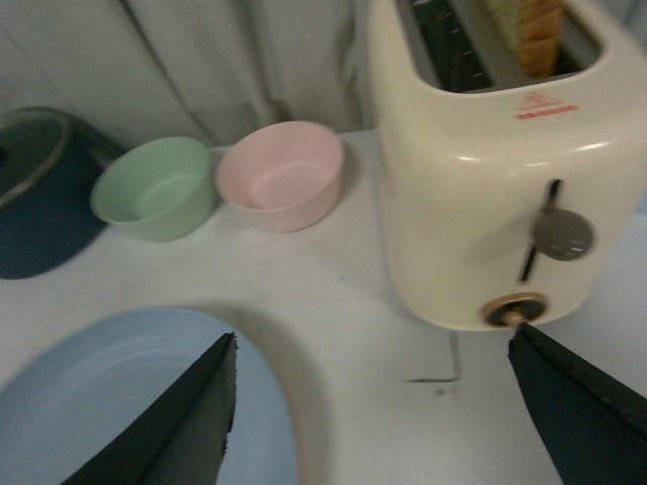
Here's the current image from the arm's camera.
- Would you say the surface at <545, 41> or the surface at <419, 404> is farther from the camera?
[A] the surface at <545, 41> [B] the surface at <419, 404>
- [B] the surface at <419, 404>
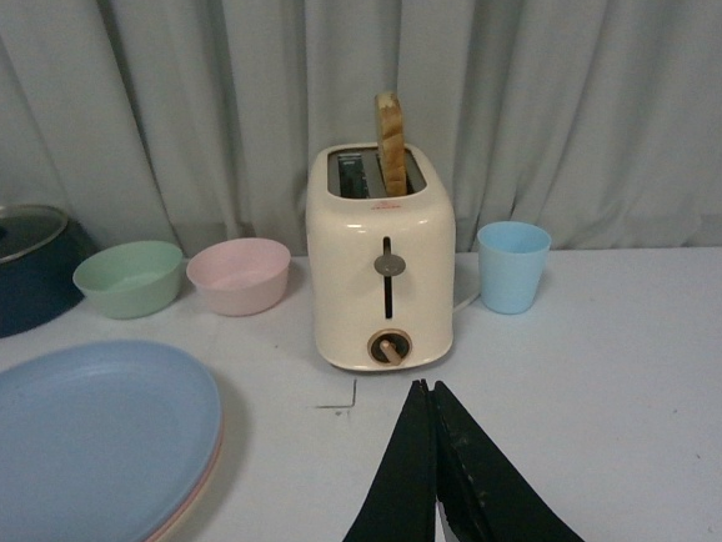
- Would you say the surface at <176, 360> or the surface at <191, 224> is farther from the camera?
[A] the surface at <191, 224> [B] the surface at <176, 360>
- [A] the surface at <191, 224>
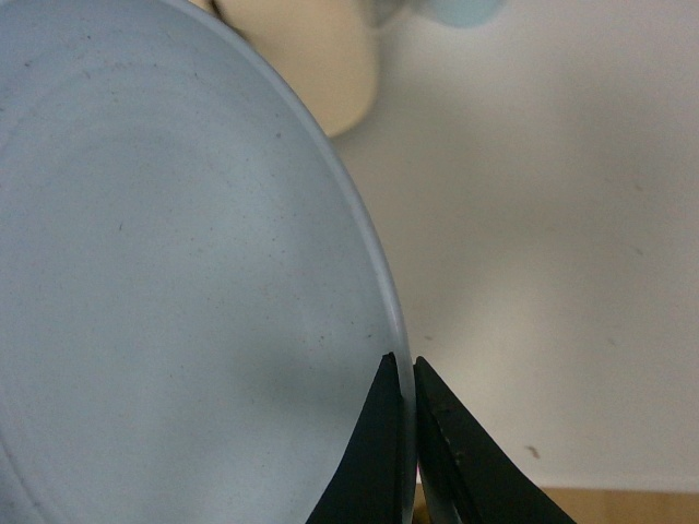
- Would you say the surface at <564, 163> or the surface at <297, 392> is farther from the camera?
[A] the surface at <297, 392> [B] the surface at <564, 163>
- [B] the surface at <564, 163>
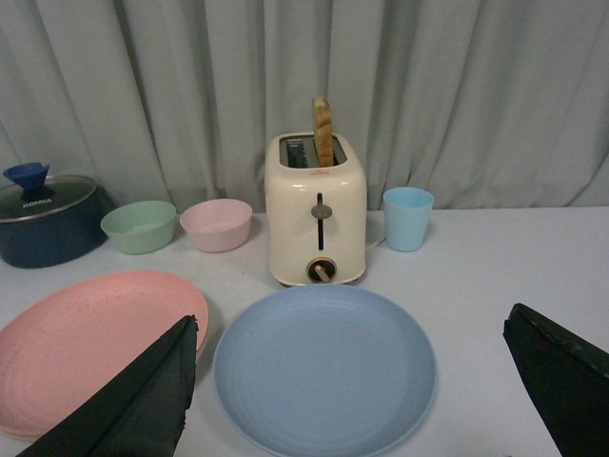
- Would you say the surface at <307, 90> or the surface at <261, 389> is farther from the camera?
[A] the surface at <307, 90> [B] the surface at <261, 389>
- [A] the surface at <307, 90>
